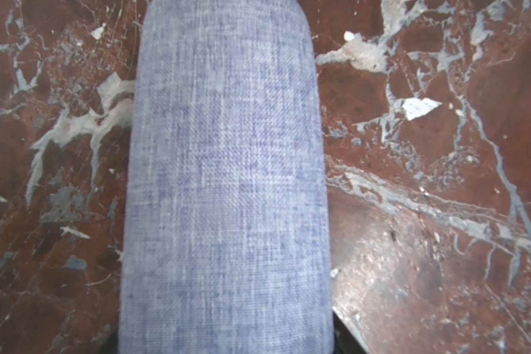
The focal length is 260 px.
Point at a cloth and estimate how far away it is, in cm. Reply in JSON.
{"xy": [225, 342], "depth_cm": 6.5}
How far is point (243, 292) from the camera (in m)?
0.07
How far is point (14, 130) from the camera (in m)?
0.12
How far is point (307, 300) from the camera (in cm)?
7.1
